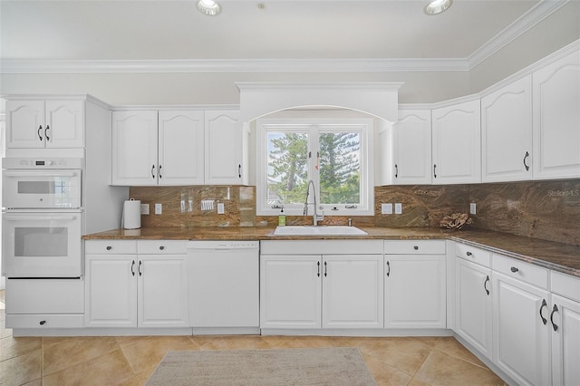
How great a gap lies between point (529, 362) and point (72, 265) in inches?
134

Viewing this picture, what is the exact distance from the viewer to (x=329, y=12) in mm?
2273

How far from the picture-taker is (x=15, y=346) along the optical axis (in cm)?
233

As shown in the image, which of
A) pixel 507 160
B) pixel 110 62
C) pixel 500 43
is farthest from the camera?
pixel 110 62

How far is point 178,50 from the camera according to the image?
2.88m

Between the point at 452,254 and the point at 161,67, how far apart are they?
3493 millimetres

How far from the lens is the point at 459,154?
2.59m

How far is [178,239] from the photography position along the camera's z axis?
243cm

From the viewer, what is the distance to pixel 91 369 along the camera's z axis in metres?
2.06

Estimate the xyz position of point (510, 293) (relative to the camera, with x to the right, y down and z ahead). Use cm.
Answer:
(141, 64, 179)

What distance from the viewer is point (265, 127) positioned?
10.4 ft

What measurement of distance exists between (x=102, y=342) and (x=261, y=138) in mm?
2410

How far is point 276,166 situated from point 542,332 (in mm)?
2502

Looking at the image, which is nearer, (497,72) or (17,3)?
(17,3)

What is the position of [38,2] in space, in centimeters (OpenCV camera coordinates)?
(-198, -150, 220)

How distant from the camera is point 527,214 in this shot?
2.33m

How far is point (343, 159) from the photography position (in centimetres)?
318

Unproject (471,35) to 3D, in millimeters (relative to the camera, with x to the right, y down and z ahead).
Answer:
(1693, -1465, 2611)

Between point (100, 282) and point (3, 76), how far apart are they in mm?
2706

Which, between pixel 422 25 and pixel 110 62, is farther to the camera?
pixel 110 62

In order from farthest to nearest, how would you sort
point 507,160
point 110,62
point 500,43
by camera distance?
point 110,62, point 500,43, point 507,160

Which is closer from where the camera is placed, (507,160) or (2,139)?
(507,160)

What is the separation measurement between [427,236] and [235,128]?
2036mm
